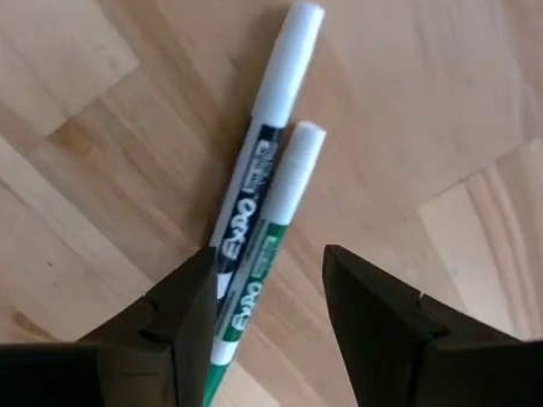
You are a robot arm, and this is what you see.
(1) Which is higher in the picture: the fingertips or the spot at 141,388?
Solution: The fingertips.
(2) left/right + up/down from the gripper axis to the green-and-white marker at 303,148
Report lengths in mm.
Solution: Right by 9 mm and up by 29 mm.
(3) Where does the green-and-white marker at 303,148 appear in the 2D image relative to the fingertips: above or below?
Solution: Above.
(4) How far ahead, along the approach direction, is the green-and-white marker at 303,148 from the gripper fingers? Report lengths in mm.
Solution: 14 mm.
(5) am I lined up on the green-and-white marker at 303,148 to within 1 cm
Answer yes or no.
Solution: No.
